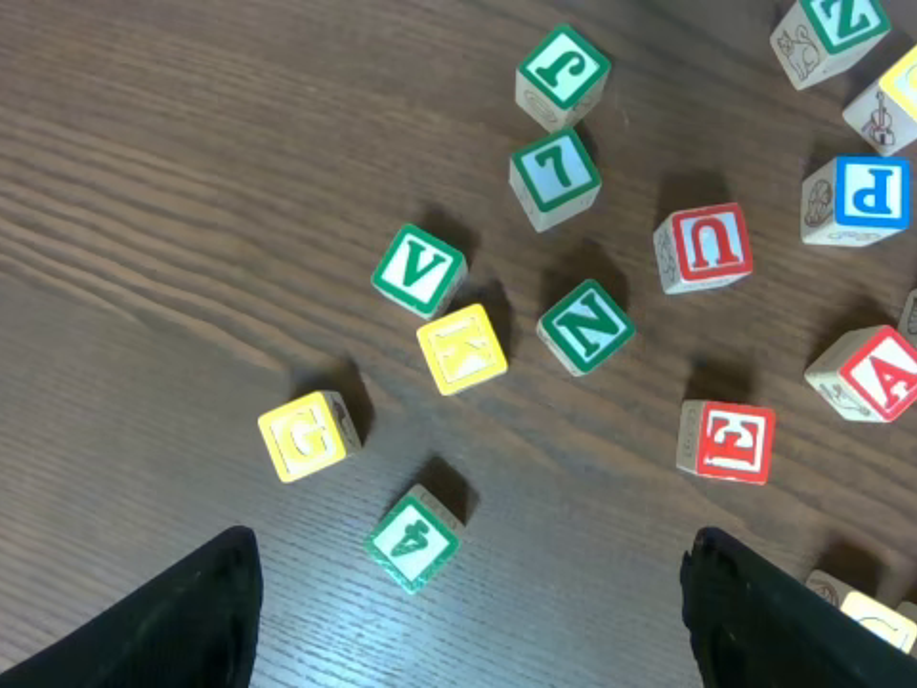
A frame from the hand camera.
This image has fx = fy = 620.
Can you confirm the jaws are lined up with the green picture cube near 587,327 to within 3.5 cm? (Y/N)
N
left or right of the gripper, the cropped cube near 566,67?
For the cropped cube near 566,67, it's right.
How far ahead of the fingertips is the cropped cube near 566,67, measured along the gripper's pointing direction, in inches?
8.7 in forward.
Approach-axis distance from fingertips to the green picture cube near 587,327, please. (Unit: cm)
16.1 cm ahead.
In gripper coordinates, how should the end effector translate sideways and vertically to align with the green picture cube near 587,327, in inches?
Move 2.0 in right and 1.3 in down.
